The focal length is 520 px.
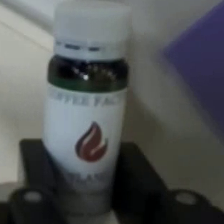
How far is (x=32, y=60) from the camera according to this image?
0.231m

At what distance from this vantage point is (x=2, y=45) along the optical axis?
0.226 metres

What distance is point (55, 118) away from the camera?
0.508ft

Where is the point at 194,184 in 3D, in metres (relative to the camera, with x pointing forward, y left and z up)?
(0.271, -0.038, -0.035)

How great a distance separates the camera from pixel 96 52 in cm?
14.9

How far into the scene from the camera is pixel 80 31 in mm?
147

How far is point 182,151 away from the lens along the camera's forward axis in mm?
263

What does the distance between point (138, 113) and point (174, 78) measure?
22mm

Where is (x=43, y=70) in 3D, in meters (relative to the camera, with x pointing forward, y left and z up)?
(0.233, 0.030, 0.019)

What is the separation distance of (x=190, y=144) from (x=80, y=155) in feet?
0.380

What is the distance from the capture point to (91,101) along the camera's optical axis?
15.1 centimetres

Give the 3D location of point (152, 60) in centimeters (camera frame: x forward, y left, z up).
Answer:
(24.4, -1.7, 2.3)

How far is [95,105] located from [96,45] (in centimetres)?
1.7

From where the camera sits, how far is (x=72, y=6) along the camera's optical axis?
149mm

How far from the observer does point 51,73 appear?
15.3 cm

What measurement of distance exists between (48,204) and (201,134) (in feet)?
0.486
